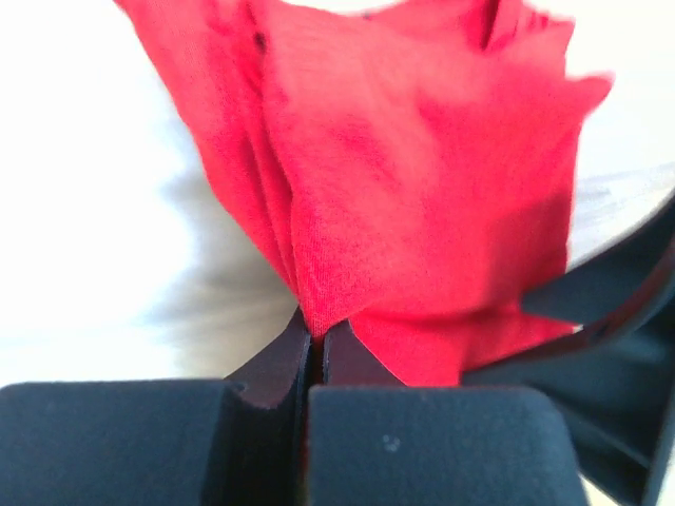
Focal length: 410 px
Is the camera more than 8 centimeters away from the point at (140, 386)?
Nope
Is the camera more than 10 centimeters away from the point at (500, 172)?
Yep
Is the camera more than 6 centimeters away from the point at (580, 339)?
Yep
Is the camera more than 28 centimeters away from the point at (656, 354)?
Nope
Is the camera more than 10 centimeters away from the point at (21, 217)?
Yep
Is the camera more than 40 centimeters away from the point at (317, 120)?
Nope
